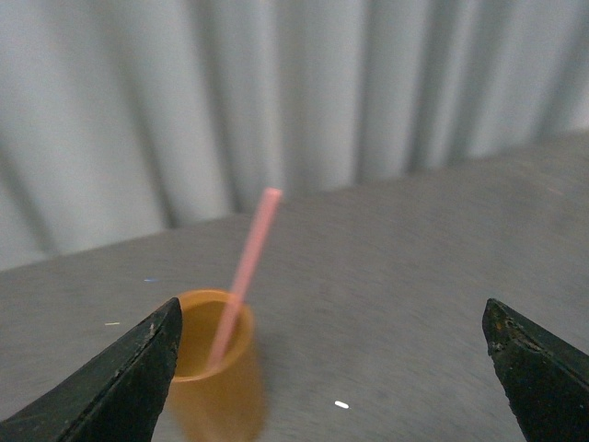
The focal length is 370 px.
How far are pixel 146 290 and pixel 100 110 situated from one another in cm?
23.8

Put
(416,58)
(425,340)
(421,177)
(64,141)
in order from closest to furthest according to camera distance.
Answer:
1. (425,340)
2. (64,141)
3. (416,58)
4. (421,177)

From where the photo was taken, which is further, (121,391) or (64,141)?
(64,141)

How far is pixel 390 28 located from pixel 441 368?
0.505 metres

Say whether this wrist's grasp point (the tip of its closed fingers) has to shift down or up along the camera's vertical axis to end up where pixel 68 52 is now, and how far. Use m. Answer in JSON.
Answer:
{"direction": "up", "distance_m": 0.220}

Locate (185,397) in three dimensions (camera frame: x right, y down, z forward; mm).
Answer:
(-75, 118, 249)

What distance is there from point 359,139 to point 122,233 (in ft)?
1.453

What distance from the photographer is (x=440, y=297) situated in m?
0.462

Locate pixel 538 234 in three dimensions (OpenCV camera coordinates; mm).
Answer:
(378, 14, 563)

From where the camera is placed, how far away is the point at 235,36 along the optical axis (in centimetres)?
50.8

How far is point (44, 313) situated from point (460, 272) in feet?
1.766

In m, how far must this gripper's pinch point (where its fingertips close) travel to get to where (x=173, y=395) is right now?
0.196

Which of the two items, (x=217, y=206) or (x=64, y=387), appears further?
(x=217, y=206)

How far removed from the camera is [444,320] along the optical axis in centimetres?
43.2

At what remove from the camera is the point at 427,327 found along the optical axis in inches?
16.74

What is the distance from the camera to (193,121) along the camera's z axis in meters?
0.516

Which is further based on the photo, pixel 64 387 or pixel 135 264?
pixel 135 264

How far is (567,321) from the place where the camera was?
0.429 meters

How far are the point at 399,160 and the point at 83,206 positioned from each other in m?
0.557

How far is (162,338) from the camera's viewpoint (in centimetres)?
8.6

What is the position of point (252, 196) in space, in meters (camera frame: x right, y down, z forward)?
(-0.076, -0.052, 0.661)

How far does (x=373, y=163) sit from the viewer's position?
72.7cm

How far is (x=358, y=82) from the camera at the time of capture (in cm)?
61.2

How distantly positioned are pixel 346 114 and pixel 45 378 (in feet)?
1.794

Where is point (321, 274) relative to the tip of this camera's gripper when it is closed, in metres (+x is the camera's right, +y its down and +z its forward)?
(0.028, 0.044, 0.397)

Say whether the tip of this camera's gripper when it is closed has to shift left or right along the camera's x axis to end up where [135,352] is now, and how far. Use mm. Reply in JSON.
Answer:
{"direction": "left", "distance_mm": 41}

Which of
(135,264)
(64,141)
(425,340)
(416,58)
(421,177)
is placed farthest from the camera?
(421,177)
